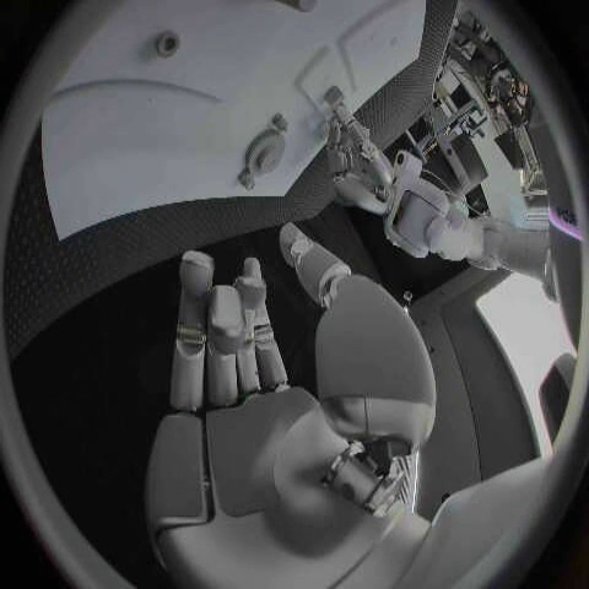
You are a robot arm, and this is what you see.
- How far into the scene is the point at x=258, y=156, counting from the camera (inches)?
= 7.1
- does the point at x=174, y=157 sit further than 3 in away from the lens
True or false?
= true
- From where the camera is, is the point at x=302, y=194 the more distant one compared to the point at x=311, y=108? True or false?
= true
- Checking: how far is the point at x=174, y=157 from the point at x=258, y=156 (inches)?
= 4.1
